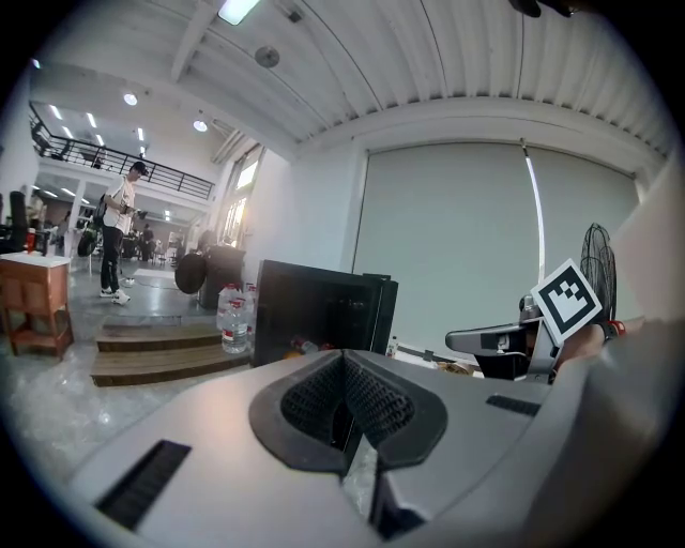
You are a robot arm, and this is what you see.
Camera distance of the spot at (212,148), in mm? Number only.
4176
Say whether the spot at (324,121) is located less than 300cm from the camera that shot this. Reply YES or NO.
YES
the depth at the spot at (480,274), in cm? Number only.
120.4
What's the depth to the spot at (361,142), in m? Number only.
1.776
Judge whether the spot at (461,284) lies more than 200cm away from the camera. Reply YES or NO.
NO
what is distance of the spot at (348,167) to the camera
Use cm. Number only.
177.3
